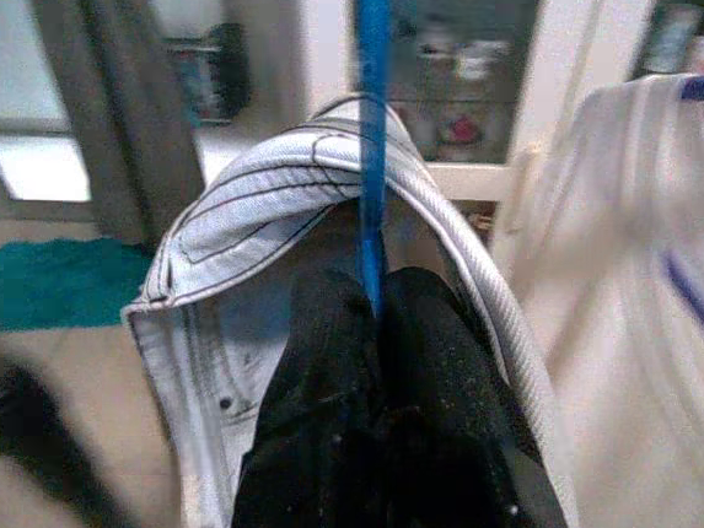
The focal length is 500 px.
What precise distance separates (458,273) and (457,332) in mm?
17

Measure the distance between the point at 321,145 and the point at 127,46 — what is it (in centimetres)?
95.4

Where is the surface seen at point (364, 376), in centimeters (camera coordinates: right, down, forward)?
(0.2, 1.5, 6.5)

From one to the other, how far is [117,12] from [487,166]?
69.1cm

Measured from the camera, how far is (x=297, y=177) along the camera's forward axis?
10.0 cm

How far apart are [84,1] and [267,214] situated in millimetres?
978

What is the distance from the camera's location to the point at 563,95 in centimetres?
66.7

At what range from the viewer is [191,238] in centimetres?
11.6

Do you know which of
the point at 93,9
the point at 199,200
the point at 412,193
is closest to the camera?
the point at 412,193

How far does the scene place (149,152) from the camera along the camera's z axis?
1.002m

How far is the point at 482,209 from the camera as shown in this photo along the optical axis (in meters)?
0.838

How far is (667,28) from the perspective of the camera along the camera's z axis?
0.692 meters

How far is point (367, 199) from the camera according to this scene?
0.291 feet

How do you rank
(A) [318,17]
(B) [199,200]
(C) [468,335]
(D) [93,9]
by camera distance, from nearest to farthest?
(C) [468,335]
(B) [199,200]
(A) [318,17]
(D) [93,9]

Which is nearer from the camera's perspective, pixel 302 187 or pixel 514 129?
pixel 302 187

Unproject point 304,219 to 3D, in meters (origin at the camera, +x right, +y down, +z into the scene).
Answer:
(-0.011, -0.010, 0.108)

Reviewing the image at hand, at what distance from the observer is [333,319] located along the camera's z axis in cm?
7.1

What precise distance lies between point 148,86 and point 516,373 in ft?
3.308

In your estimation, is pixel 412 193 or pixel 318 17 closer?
pixel 412 193

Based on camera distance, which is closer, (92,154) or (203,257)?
(203,257)

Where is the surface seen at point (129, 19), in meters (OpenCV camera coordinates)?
(-0.397, -0.438, 0.859)

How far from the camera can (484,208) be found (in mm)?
833

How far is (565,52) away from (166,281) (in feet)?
2.167
